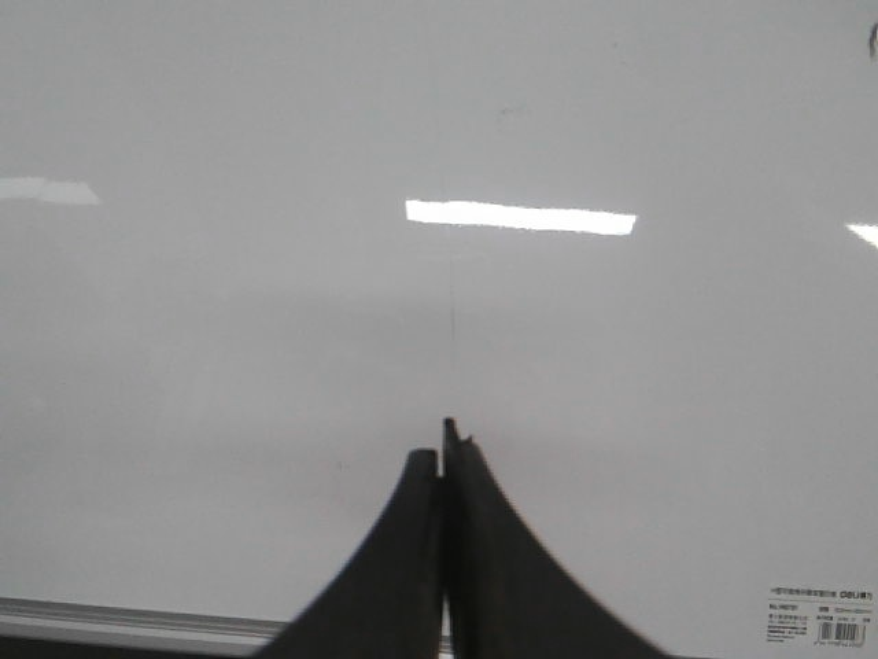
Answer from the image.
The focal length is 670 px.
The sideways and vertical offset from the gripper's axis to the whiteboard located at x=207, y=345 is 0.109 m left and 0.053 m down.
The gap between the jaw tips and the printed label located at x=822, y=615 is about 0.286 m.
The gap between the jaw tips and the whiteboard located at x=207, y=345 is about 0.225 m.
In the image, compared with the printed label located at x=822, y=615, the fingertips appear higher.
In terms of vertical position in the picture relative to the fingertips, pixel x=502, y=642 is further down.
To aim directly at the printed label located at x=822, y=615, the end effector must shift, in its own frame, down.
